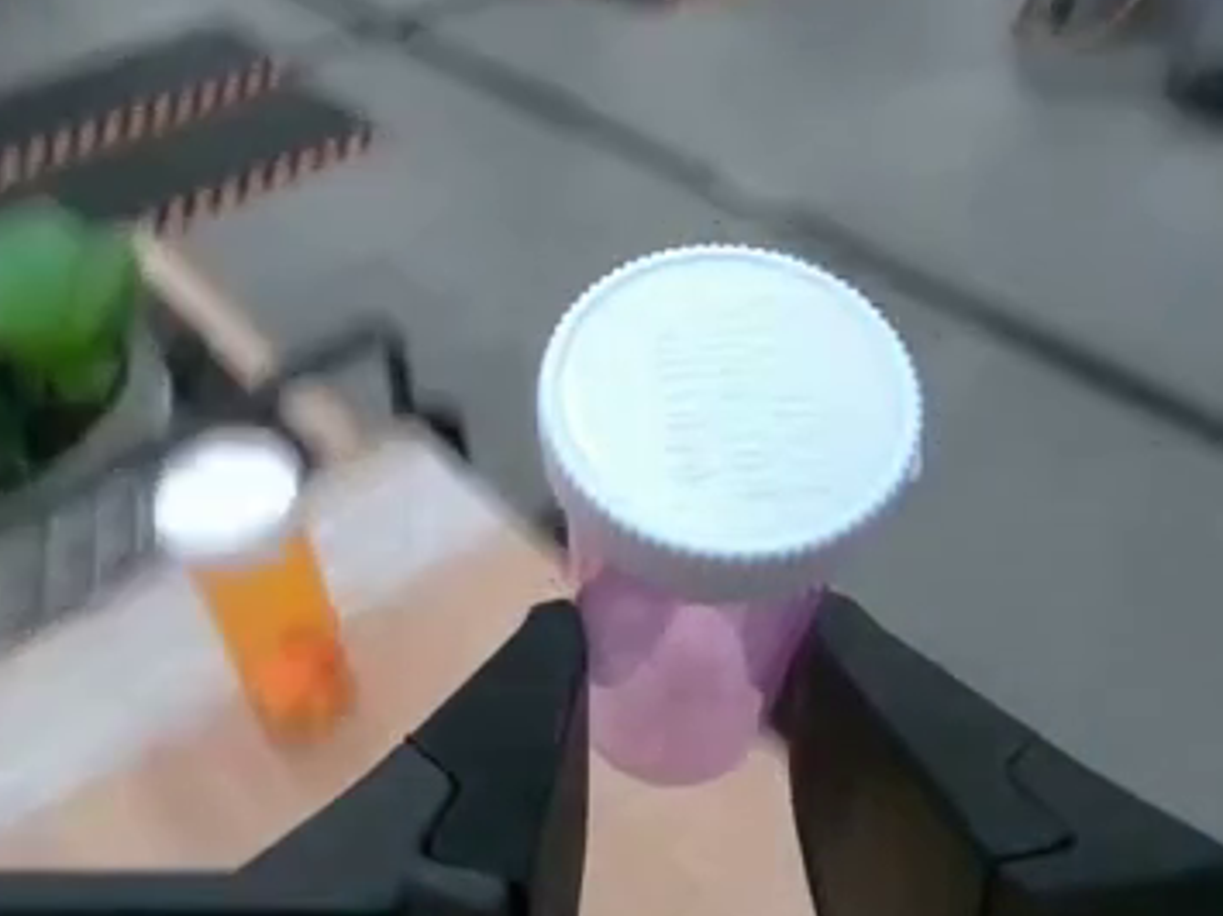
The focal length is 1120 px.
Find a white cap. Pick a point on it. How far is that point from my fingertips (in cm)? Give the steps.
Where the fingertips would meet: at (688, 651), depth ~ 10.9 cm
White cap: at (728, 370), depth ~ 7.9 cm
Ahead = object depth - fingertip depth = 7.9 - 10.9 = -3.0 cm
Right of the fingertips ~ 0.0 cm
Down from the fingertips ~ -2.5 cm
Straight-line distance = sqrt(ahead**2 + right**2 + down**2) = sqrt((-3.0)**2 + 0.0**2 + (-2.5)**2) = 3.9 cm
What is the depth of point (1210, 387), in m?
1.688
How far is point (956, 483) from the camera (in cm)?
154.6
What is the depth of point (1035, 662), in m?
1.310
